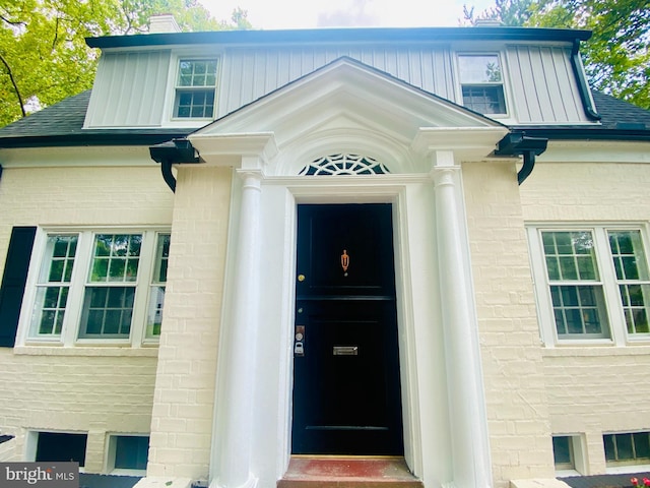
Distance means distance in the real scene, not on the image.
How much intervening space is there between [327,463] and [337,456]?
0.45 feet

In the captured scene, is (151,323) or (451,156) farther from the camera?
(151,323)

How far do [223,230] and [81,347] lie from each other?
303 centimetres

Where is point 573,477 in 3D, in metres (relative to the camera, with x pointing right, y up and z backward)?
(3.15, -2.96, -3.77)

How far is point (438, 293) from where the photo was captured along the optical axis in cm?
303

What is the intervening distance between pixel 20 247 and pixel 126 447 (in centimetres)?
337

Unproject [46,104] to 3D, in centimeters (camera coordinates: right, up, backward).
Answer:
(-864, 433, -921)

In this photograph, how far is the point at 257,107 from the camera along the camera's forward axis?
336 centimetres

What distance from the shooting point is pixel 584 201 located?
4508 millimetres

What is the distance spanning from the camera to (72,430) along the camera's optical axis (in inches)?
159

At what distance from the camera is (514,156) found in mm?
3355

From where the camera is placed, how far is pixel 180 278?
318 cm

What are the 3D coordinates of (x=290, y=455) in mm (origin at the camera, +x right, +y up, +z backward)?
(-351, -2183, -3062)

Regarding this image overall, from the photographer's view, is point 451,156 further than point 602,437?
No

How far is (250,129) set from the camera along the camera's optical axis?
3.39 metres

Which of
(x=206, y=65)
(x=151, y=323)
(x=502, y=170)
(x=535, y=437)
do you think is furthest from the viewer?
(x=206, y=65)

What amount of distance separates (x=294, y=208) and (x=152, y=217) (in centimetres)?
260

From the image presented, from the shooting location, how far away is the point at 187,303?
10.2ft

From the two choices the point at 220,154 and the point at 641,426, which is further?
the point at 641,426

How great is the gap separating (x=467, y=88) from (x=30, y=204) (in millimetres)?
7554

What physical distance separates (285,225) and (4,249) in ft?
15.3

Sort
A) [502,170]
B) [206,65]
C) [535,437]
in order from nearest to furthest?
1. [535,437]
2. [502,170]
3. [206,65]

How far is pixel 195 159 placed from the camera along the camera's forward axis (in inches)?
133
